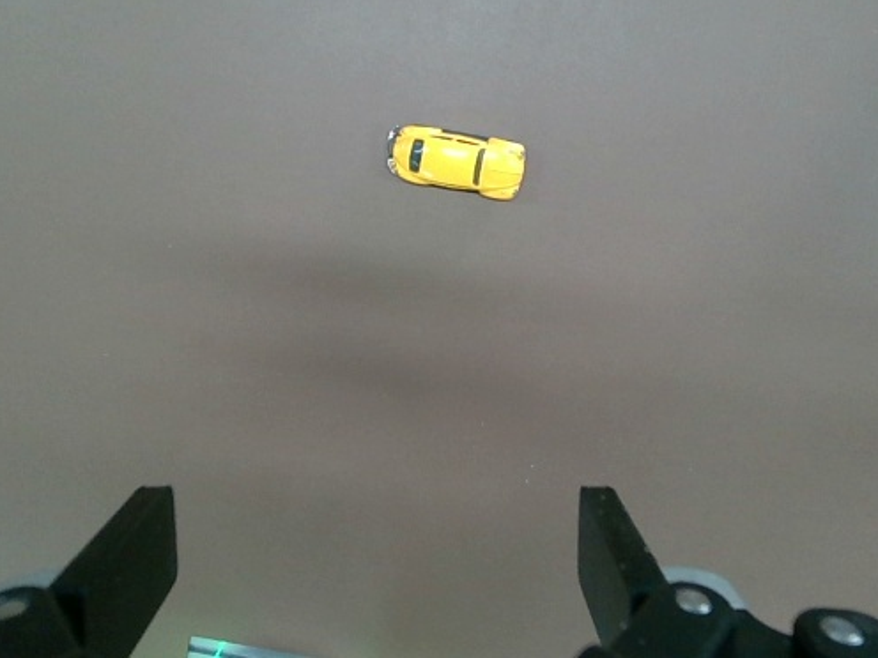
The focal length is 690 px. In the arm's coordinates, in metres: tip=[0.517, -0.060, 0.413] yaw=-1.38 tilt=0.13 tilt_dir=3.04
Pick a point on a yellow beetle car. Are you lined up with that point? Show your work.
Yellow beetle car: at (427, 154)
Spot straight below the gripper: (430, 208)
Offset right in the image: about 0.000 m
Offset up in the image: about 0.048 m
Image right, in the arm's axes = (cos(yaw), sin(yaw)) = (cos(-1.38), sin(-1.38)) = (0.190, -0.982)
Image up, in the arm's axes = (-sin(yaw), cos(yaw)) = (0.982, 0.190)
Move = offset right * image right + offset up * image up = 0.000 * (0.190, -0.982) + 0.048 * (0.982, 0.190) = (0.047, 0.009) m
Target = tip + move = (0.517, -0.060) + (0.047, 0.009) = (0.564, -0.051) m
Length of the move = sqrt(0.047^2 + 0.009^2) = 0.048 m
Lined up (within 0.02 m)? 0.048 >= 0.02, so no
